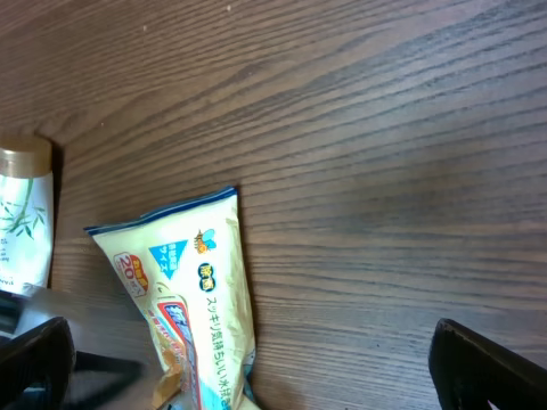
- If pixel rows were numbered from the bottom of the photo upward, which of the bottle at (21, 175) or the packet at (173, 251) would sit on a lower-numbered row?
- the packet
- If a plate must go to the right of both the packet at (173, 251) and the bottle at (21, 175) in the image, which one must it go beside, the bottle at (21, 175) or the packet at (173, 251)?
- the packet
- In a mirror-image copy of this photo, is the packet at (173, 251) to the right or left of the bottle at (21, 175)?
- left
